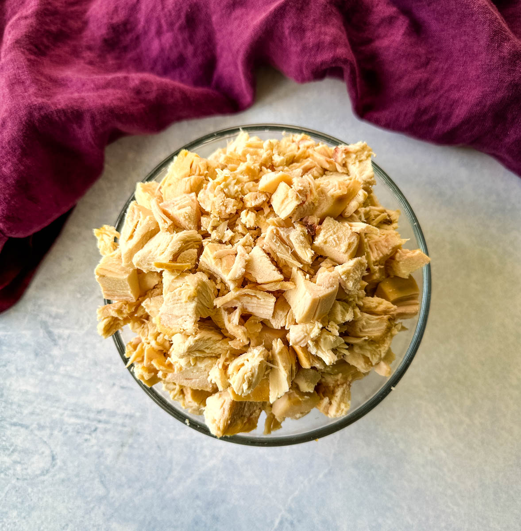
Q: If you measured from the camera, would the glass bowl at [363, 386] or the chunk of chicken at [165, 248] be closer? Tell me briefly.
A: Looks like the chunk of chicken.
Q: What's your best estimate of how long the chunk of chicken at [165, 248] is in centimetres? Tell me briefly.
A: About 3.3 centimetres.
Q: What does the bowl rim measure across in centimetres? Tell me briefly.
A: Around 16.9 centimetres across.
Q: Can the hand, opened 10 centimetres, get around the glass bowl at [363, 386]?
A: no
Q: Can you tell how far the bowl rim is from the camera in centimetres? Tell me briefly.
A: Looks like 32.6 centimetres.
